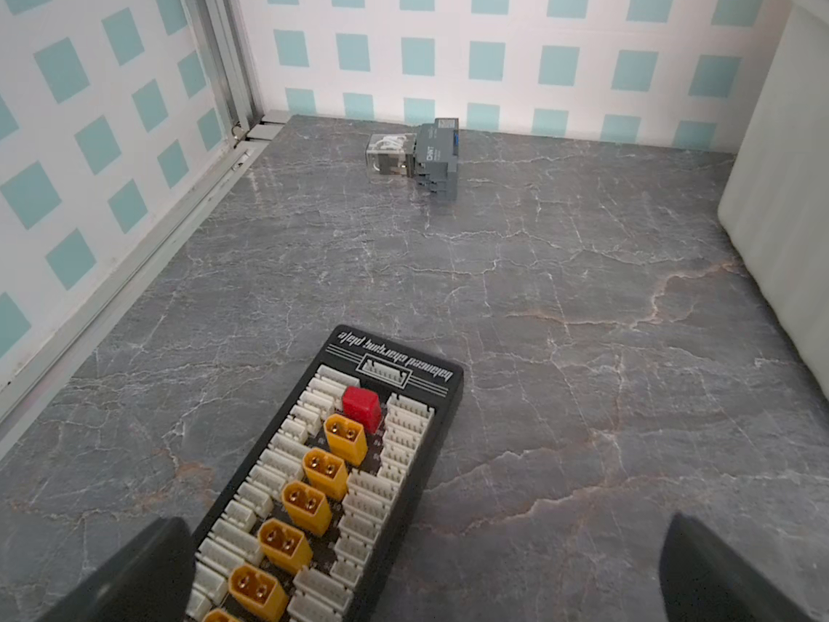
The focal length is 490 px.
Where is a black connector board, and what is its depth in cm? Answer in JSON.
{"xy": [415, 381], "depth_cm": 21.7}
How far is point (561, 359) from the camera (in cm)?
24.5
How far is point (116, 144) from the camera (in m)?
0.356
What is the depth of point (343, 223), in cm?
32.9
